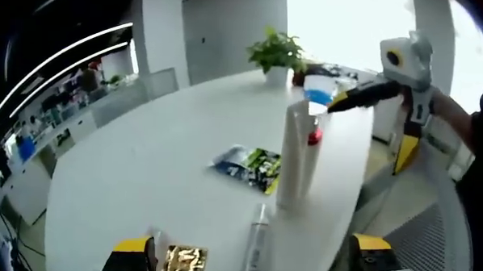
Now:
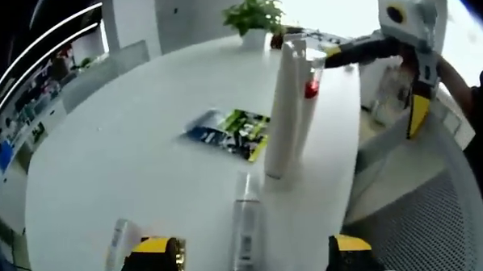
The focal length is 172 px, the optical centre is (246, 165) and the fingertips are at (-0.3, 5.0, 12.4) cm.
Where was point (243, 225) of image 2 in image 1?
[255, 242]
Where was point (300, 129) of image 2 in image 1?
[305, 172]
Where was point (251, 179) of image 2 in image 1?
[266, 208]
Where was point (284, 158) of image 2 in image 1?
[291, 194]
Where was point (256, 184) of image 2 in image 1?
[269, 212]
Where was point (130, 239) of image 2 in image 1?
[161, 245]
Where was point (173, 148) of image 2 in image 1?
[202, 178]
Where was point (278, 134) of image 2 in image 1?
[286, 175]
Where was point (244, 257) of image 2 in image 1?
[253, 265]
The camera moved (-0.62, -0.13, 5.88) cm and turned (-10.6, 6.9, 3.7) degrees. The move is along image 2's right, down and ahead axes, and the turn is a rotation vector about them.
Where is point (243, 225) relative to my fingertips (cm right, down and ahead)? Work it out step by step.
Match in image 1: (255, 242)
Lens distortion: too large to triangulate
Depth by eye ≈ 17.0 cm
Right of the camera ≈ -0.3 cm
Down from the camera ≈ 6.2 cm
From the fingertips = (right, down, depth) - fingertips = (-0.3, 6.2, 17.0) - (-0.3, 5.0, 12.4) = (0.0, 1.2, 4.6) cm
Between the fingers? no
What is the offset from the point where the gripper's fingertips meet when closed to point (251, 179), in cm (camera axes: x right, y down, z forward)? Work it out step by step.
Match in image 1: (266, 208)
Lens distortion: small
Without the rotation = (266, 208) rotated by (10.6, -6.9, -3.7) degrees = (247, 174)
Shift in y = 174 - 179 = -5 px, too small to triangulate
Depth by eye ≈ 23.3 cm
Right of the camera = (x - centre x) × depth / focal length = (251 - 246) × 23.3 / 172 = 0.7 cm
Down from the camera = (y - centre y) × depth / focal length = (179 - 165) × 23.3 / 172 = 1.9 cm
From the fingertips = (right, down, depth) - fingertips = (0.7, 1.9, 23.3) - (-0.3, 5.0, 12.4) = (1.0, -3.1, 10.9) cm
Between the fingers? no
